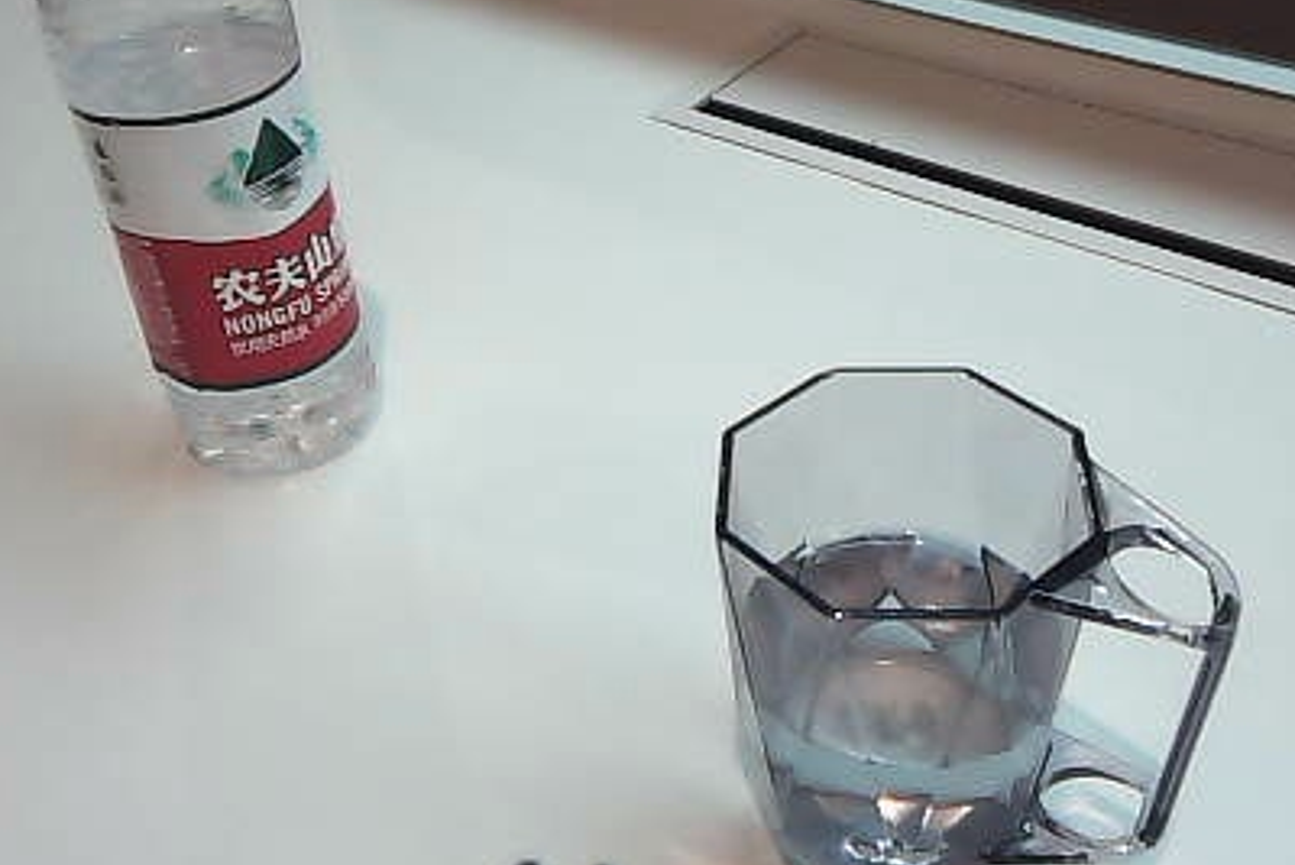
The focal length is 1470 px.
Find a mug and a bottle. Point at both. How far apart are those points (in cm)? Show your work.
Mug: pixel (924, 532), depth ≈ 35.3 cm
Bottle: pixel (166, 21), depth ≈ 38.7 cm
Difference in the image plane ≈ 23.3 cm
Depth difference = 38.7 − 35.3 = 3.4 cm
Straight-line distance = √(difference in the image plane² + depth difference²) = √(23.3² + 3.4²) = 23.5 cm
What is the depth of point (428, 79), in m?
0.699
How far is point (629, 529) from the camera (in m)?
0.445
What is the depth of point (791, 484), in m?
0.335
